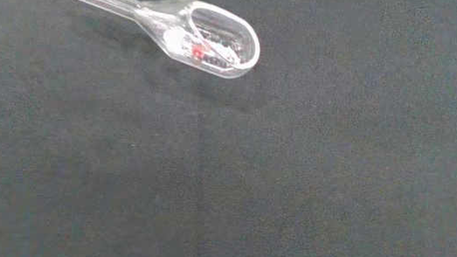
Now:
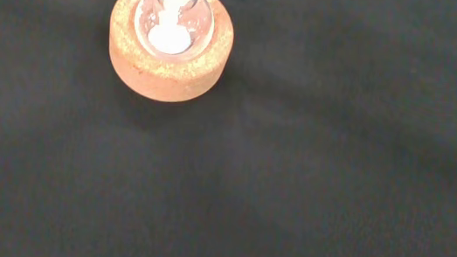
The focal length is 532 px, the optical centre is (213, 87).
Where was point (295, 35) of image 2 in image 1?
out of view
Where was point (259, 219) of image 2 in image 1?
out of view
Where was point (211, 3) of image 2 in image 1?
out of view
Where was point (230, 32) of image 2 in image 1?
out of view
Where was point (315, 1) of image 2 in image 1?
out of view
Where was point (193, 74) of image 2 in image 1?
out of view
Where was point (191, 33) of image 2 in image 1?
out of view
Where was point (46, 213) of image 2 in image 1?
out of view
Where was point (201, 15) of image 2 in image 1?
out of view
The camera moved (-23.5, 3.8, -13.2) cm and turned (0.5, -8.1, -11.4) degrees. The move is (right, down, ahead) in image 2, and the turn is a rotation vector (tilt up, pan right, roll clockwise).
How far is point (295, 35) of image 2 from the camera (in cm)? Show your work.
In image 1: out of view, so can't triangulate
Estimated depth ~ 39.4 cm
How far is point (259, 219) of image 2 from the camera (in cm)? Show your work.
In image 1: out of view, so can't triangulate
Estimated depth ~ 32.0 cm
